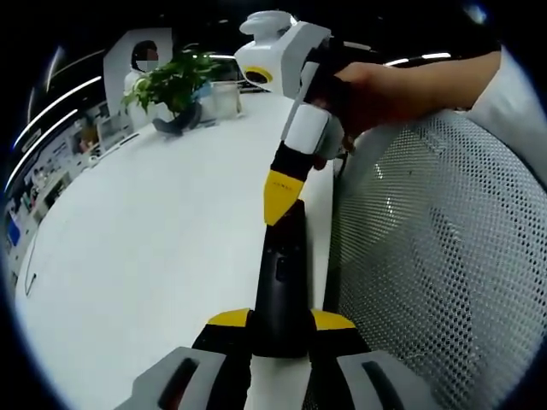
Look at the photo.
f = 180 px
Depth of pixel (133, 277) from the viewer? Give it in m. ~0.137 meters.
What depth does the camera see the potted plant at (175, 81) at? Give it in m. ~0.385 meters.
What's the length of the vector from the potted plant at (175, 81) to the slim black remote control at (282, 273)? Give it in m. ~0.658 meters.
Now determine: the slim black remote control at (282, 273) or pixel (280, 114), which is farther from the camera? Pixel (280, 114).
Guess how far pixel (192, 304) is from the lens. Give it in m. ~0.126 meters.
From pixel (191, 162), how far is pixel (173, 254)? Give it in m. ~0.214 meters.
